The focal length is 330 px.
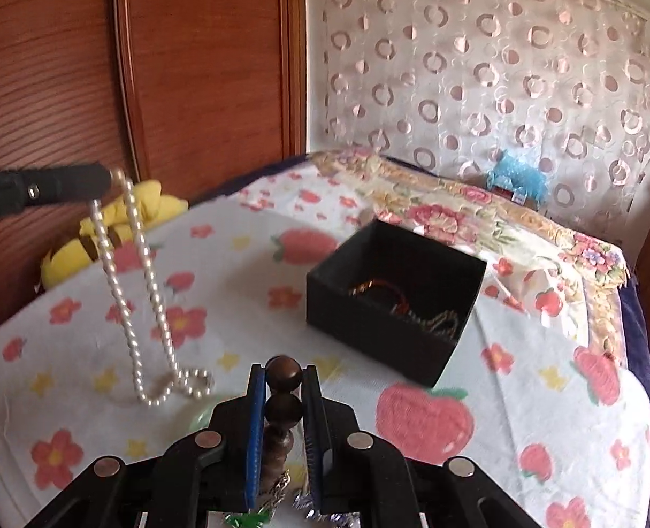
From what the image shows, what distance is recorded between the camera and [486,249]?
931 millimetres

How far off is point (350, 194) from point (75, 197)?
1.066 m

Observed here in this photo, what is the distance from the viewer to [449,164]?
6.259ft

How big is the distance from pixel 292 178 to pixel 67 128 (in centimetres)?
74.2

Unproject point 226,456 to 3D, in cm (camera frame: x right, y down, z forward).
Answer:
(-2.3, 4.7, 6.8)

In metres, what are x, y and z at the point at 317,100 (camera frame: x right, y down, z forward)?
(-0.024, -1.160, 2.142)

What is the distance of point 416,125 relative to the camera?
1.895m

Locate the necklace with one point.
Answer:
[146,288]

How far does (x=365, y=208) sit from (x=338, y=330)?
0.859 m

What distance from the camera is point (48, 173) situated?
105mm

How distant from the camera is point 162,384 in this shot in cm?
22.5

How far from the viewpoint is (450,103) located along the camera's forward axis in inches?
67.21

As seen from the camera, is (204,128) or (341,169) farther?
(341,169)

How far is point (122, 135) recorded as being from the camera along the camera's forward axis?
2.459 ft

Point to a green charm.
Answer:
(251,521)

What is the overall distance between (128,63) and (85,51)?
0.426 ft

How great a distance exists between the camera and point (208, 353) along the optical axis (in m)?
0.255

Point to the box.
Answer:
(392, 309)

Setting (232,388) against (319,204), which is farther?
(319,204)

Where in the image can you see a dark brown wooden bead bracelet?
(283, 416)

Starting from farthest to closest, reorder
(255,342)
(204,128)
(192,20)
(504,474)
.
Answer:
1. (204,128)
2. (192,20)
3. (255,342)
4. (504,474)
